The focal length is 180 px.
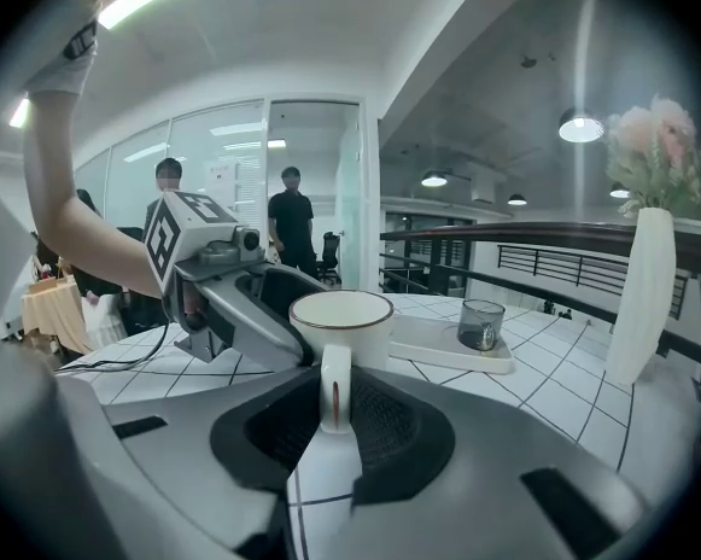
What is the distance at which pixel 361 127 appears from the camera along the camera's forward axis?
1475 millimetres

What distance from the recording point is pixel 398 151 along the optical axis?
3.693m

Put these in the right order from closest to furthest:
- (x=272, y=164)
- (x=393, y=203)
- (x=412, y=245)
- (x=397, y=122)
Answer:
(x=397, y=122), (x=272, y=164), (x=393, y=203), (x=412, y=245)

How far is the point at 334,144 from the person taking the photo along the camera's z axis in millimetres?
3635

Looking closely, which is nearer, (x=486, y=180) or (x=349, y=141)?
(x=349, y=141)

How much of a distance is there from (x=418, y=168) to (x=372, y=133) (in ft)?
11.314

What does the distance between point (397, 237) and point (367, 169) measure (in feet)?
2.299

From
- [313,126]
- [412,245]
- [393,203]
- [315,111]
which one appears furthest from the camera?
[412,245]

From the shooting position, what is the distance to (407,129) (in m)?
2.899

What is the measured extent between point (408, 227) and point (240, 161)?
16.175 ft

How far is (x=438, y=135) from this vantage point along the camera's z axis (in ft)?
9.677

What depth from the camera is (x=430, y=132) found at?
288.8 cm

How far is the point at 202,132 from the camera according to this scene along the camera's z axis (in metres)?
1.164

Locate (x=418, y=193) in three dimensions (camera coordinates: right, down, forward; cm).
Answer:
(178.0, -224.1, 438.6)

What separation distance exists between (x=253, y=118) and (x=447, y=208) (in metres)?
5.253

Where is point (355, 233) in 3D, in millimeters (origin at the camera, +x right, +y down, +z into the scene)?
(54, -492, 1897)

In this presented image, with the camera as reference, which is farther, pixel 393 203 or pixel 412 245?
pixel 412 245

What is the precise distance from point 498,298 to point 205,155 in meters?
8.224

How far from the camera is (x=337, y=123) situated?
2.947 metres

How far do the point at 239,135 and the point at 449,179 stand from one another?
165.81 inches

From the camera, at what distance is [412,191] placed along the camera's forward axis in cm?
436.2

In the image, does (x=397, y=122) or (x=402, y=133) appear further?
(x=402, y=133)

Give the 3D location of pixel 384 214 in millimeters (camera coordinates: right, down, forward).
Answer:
(957, -1839, 4924)
